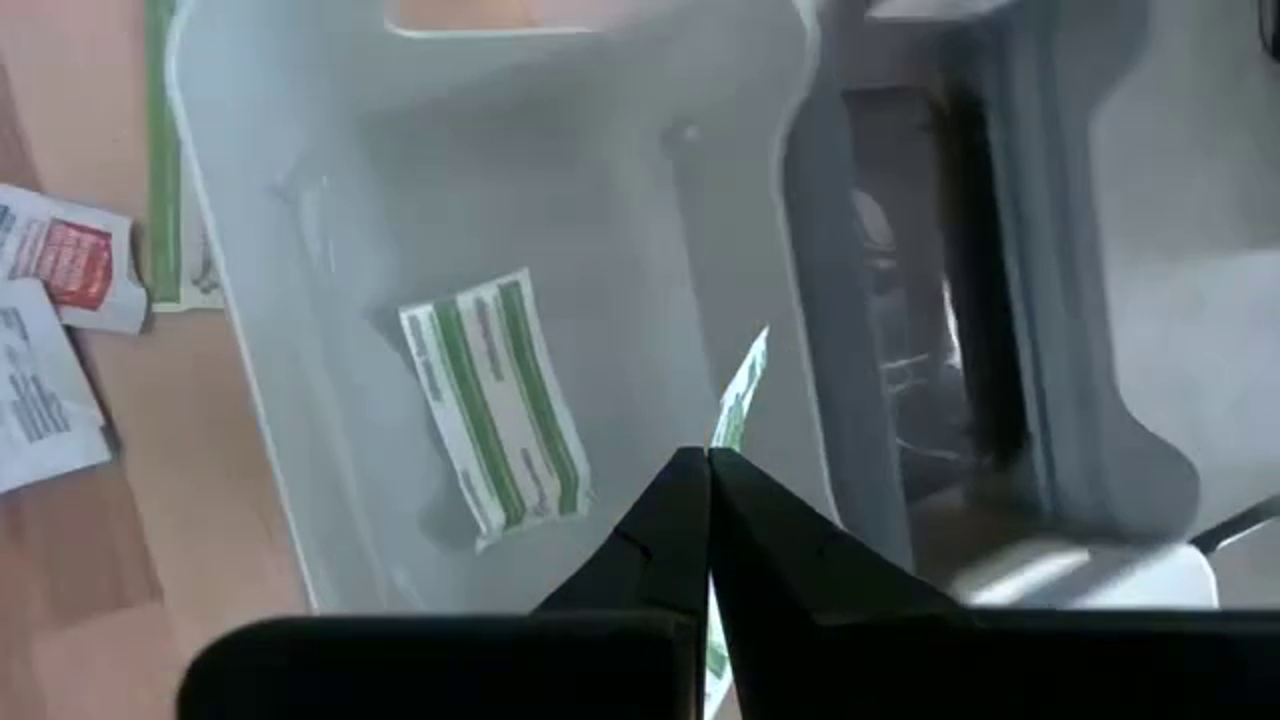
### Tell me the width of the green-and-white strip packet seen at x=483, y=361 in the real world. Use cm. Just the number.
3.8

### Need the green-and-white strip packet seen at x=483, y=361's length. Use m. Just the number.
0.077

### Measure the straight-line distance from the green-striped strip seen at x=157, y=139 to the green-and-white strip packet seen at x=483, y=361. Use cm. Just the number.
10.2

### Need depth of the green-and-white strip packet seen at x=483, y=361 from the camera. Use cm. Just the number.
20.2

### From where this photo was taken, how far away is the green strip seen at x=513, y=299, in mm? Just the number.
204

